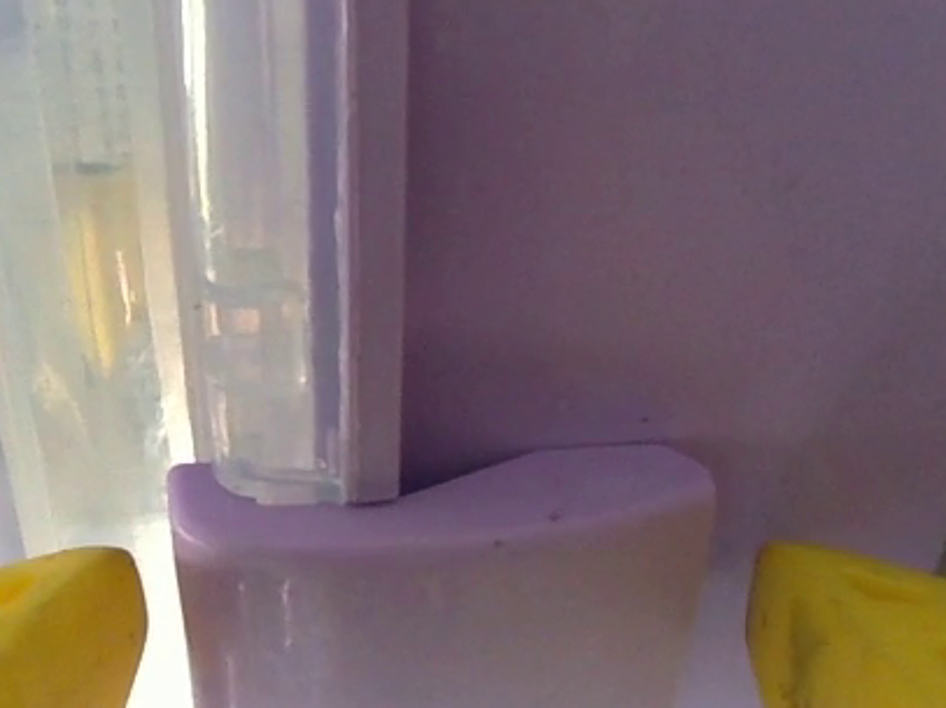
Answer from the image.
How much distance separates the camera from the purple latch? 8.1 cm
